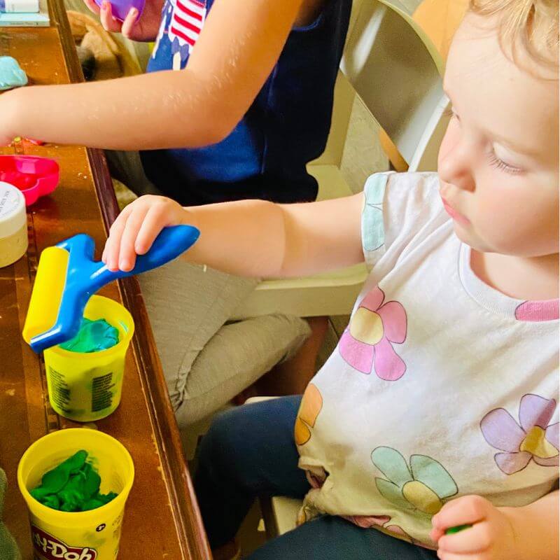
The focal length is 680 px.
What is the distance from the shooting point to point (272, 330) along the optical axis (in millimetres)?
1041

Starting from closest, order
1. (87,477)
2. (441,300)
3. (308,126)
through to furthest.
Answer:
(87,477), (441,300), (308,126)

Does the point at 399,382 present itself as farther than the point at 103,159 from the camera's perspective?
No

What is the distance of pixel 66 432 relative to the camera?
474 mm

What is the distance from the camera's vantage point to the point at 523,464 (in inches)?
26.1

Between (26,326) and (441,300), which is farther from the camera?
(441,300)

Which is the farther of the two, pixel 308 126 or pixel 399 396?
pixel 308 126

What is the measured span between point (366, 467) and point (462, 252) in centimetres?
25

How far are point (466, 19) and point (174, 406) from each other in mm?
612

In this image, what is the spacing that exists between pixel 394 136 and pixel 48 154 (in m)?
0.53

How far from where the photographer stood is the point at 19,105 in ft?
2.47

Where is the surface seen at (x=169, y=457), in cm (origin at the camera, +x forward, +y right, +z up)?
(54, -9, -14)

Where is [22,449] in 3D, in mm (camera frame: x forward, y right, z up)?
(513, -195, -128)

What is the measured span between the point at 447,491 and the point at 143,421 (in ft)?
1.08

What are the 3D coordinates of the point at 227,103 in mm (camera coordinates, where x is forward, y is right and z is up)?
(806, -63, 209)

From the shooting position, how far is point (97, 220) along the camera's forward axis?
2.45 feet

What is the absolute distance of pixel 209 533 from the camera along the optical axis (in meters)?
0.94

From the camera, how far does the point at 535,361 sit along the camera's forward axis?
24.6 inches

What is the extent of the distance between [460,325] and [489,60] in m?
0.27

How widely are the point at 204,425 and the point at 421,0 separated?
38.1 inches

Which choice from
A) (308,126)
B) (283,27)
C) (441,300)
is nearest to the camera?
(441,300)

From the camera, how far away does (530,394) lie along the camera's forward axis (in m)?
0.64

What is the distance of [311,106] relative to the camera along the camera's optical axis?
3.32 ft
